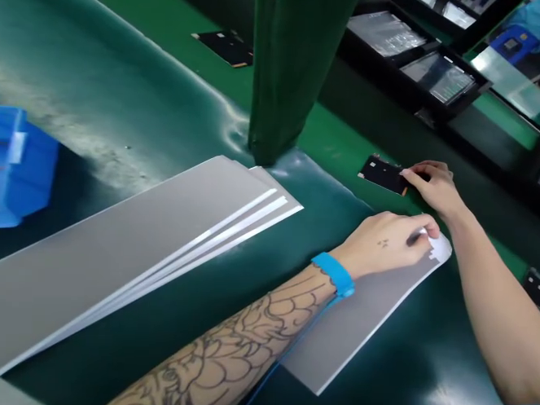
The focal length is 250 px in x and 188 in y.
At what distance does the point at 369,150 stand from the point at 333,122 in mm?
86

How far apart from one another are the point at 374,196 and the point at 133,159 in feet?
0.999

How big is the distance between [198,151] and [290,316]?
0.279 m

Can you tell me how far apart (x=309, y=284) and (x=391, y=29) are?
74.5 centimetres

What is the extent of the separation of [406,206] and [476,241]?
12.4 centimetres

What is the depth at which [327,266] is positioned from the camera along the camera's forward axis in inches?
11.31

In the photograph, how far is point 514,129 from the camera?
1.589ft

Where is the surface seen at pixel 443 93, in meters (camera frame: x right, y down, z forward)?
(0.378, -0.334, 0.465)

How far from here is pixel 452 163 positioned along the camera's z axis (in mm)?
439

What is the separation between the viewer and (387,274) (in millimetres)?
332

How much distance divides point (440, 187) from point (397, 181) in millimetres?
76

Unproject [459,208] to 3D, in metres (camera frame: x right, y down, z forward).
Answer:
(0.260, 0.018, 0.301)

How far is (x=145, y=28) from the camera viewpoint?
505mm

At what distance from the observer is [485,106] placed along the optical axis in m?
0.490

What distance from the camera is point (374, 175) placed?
0.386m

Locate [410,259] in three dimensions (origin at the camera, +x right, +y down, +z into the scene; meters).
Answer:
(0.156, 0.091, 0.270)

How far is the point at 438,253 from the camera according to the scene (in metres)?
0.323

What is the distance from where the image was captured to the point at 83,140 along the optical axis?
38.2cm
